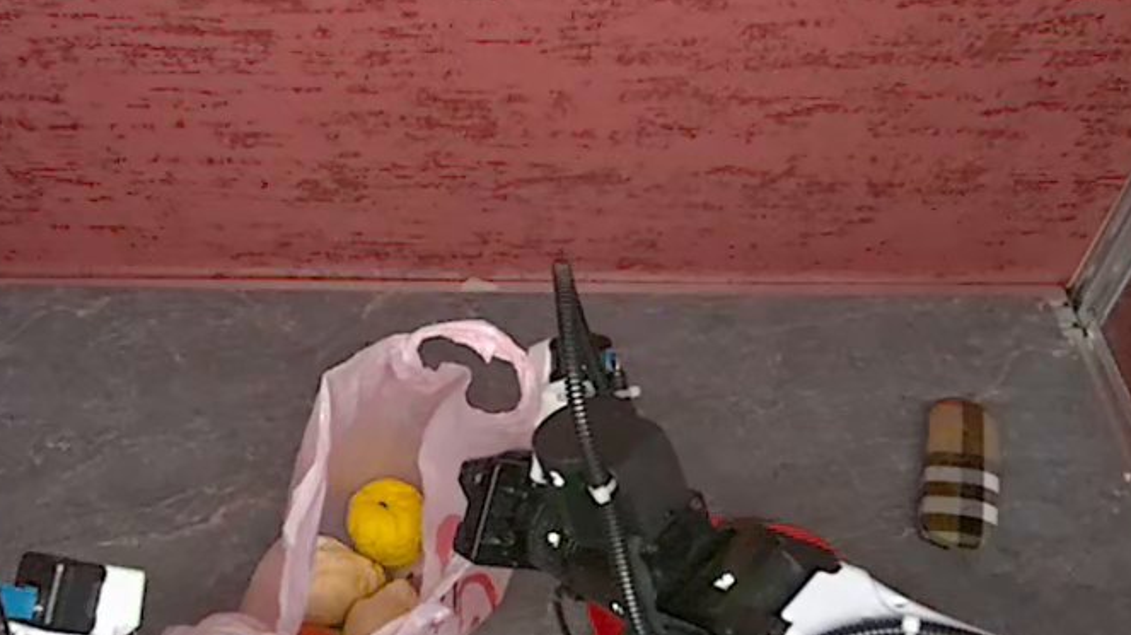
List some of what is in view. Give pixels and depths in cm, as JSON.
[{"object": "plaid fabric pouch", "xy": [962, 480], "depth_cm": 105.6}]
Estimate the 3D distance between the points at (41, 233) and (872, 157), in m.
0.804
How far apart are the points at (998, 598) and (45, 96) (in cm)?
92.7
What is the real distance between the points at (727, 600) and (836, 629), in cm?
6.0
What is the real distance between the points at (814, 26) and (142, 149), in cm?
60.5
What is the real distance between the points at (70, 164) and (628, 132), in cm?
52.1
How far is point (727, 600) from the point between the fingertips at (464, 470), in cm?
26.5
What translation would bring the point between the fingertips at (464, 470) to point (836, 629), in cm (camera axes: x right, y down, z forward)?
16.5, 5.7, -27.4
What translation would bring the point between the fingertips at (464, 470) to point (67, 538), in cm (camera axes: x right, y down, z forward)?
-33.7, 7.0, 22.4
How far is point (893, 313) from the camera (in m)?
1.232
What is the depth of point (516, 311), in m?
1.238
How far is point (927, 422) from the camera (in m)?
1.118
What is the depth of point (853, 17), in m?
1.032
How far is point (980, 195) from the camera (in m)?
1.183
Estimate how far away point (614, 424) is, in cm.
62.8
